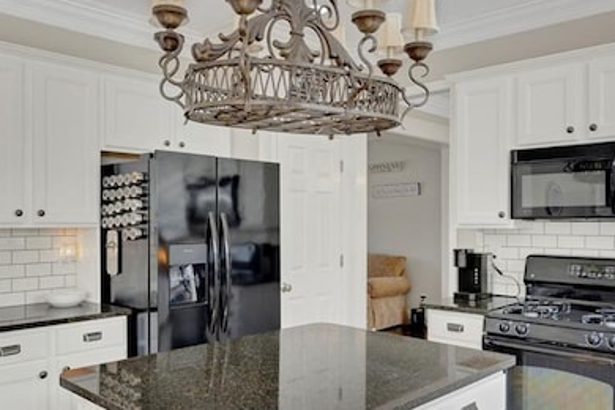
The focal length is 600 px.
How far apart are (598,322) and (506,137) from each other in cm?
113

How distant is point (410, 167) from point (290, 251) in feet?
15.5

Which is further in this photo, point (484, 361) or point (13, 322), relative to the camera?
point (13, 322)

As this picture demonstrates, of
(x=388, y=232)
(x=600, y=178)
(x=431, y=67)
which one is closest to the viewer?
(x=600, y=178)

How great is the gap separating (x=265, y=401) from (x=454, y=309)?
1906 millimetres

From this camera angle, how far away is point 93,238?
3.54 meters

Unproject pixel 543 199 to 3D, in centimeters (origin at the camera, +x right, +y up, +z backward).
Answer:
(128, 3, -328)

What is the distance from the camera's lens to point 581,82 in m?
3.17

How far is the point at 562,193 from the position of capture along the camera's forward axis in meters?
3.22

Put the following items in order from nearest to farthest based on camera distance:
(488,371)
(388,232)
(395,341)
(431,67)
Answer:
1. (488,371)
2. (395,341)
3. (431,67)
4. (388,232)

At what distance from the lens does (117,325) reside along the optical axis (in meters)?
3.20

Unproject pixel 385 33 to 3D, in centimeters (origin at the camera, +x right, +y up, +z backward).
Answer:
(28, 61, -215)

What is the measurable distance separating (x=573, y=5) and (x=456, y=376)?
245cm

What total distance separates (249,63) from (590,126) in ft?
7.31

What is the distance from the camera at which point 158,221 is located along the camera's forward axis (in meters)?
3.15

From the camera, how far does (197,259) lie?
10.9 ft

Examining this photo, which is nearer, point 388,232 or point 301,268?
point 301,268

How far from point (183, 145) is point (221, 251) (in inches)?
32.7

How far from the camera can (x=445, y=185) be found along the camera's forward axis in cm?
799

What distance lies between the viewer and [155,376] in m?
1.88

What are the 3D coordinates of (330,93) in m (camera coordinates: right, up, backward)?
(0.06, 0.32, -1.73)

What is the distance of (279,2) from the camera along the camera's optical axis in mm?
1802

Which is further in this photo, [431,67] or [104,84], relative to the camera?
[431,67]
